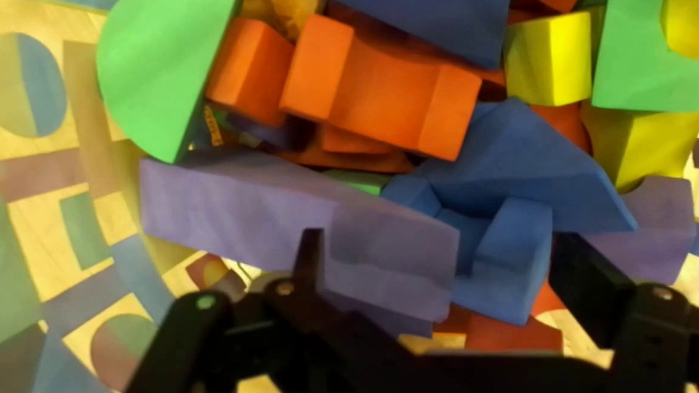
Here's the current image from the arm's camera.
* **distance from camera to the long purple block seen at column 244, row 209 (mm):** 181
* **the yellow block seen at column 548, row 59 observed depth (mm):** 185
* **Euclidean distance the long purple block seen at column 244, row 209 to the blue triangle seen at column 539, row 176 (mm):** 119
